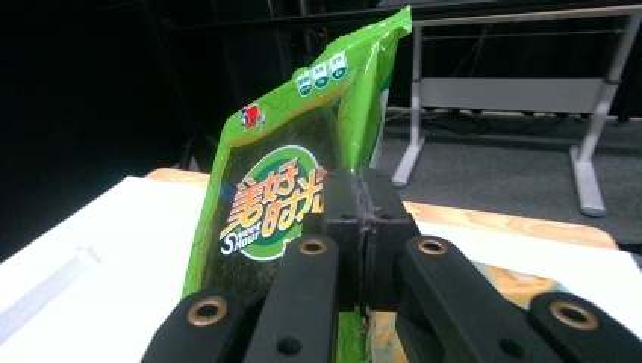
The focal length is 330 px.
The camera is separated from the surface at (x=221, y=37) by 4ft.
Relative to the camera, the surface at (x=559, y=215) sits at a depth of 4ft.
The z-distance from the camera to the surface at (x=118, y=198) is 2ft.
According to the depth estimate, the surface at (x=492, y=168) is 5ft from the camera.
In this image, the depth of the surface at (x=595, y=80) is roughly 4ft.
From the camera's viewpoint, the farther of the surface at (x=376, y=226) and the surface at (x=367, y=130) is the surface at (x=367, y=130).
